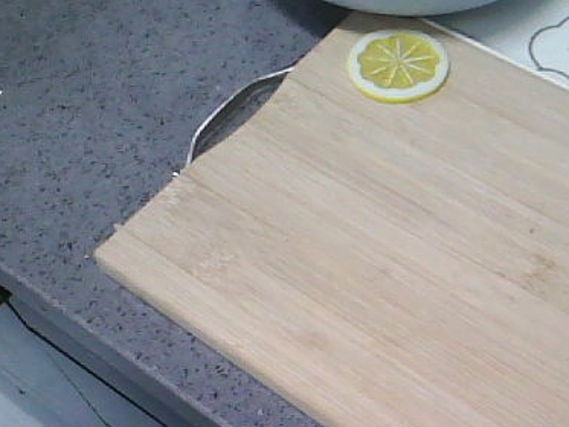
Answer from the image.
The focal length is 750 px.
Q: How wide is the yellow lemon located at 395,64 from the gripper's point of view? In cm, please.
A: Best guess: 5.8 centimetres.
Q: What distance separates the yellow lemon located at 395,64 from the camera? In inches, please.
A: It's 17.1 inches away.
